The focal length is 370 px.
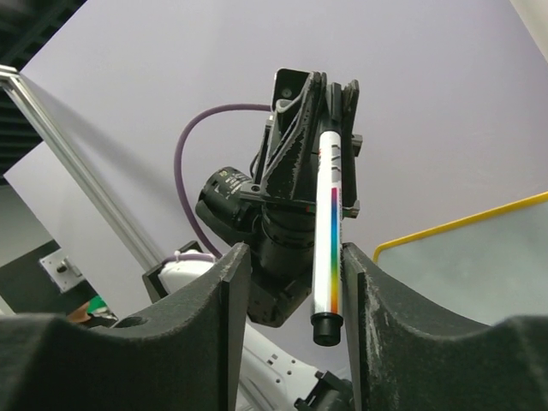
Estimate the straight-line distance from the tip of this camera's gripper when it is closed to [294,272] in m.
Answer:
0.188

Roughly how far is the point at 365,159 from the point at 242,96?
26.6 centimetres

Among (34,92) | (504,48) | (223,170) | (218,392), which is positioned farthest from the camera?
(34,92)

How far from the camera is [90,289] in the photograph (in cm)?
123.5

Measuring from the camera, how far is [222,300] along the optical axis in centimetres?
9.5

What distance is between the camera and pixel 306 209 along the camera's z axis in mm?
238

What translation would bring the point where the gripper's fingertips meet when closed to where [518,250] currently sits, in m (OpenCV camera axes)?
(0.172, 0.005, 0.113)

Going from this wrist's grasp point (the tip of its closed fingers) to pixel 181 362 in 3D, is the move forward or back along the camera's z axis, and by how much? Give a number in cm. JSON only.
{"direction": "back", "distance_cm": 8.9}

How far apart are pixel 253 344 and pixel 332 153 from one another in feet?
1.364

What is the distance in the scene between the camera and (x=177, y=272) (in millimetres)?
501

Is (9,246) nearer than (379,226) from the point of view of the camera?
No

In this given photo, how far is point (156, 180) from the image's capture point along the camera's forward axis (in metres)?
0.800

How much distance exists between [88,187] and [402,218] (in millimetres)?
648

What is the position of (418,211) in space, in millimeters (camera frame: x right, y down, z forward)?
(276, 11, 693)

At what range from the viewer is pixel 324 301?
0.115 metres

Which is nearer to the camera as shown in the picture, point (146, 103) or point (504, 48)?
point (504, 48)

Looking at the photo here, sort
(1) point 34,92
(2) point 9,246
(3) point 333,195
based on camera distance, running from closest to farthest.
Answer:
(3) point 333,195, (1) point 34,92, (2) point 9,246

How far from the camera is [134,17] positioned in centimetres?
74.2

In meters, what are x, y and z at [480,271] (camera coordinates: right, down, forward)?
(0.170, 0.054, 0.292)

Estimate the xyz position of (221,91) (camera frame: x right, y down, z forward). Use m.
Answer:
(-0.101, -0.222, 0.735)

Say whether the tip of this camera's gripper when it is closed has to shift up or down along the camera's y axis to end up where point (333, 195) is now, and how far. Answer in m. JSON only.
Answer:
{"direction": "up", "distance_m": 0.032}

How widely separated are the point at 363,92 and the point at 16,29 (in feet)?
8.692

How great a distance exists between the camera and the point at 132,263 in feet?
3.286

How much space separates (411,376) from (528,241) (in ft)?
0.844

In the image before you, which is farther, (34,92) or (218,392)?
(34,92)

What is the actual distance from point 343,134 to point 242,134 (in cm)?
57.3

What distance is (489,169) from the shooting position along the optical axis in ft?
2.136
